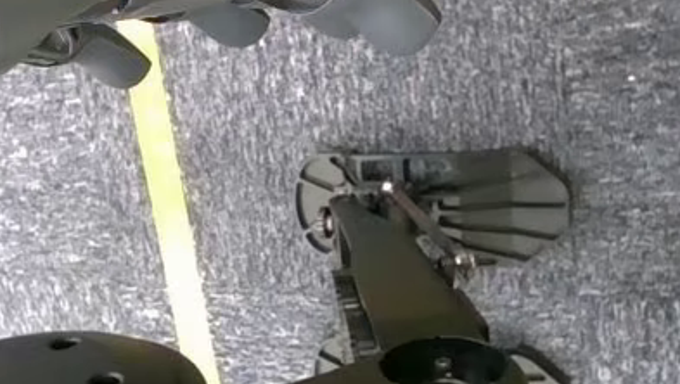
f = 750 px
The distance from the camera to the point at (130, 263) comes out to 81.6 cm.
Between the point at (248, 249) and the point at (656, 357), the one that comes first in depth is the point at (656, 357).
The point at (564, 4) sits 58.8 cm from the camera.
